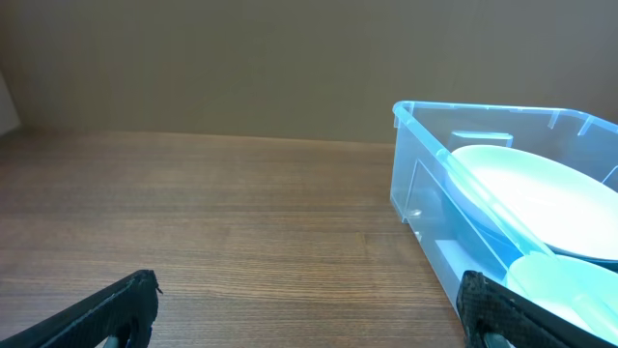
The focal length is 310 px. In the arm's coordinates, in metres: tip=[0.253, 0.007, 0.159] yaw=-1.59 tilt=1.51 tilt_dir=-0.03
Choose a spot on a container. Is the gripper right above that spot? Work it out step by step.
Container: pixel (473, 212)
Going straight down, the gripper lands: below the picture
Gap right in the picture ≈ 0.130 m
Gap up in the picture ≈ 0.127 m
Picture right, in the arm's axes = (cos(yaw), sin(yaw)) = (cos(-1.59), sin(-1.59)) = (-0.019, -1.000)
Picture up, in the arm's axes = (-sin(yaw), cos(yaw)) = (1.000, -0.019)
Move = gap right × picture right + gap up × picture up = 0.130 × (-0.019, -1.000) + 0.127 × (1.000, -0.019) = (0.125, -0.132) m
Goal = tip + move = (0.253, 0.007) + (0.125, -0.132) = (0.378, -0.125) m
Distance to move = √(0.125² + (-0.132)²) = 0.182 m
Lined up (within 0.02 m)? 0.182 ≥ 0.02, so no
